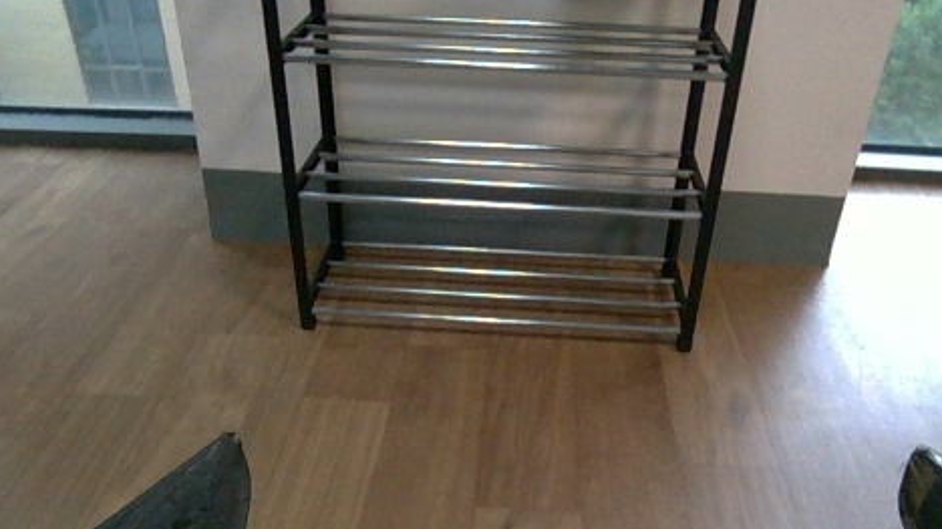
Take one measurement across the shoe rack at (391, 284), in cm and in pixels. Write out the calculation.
Actual span ≈ 50.6 cm
Edges: (270, 71), (741, 83)
Span in pixels = √((741 − 270)² + (83 − 71)²) = 471 px
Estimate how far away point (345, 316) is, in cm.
104.5
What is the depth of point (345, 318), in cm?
104.1
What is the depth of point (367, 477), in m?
0.796
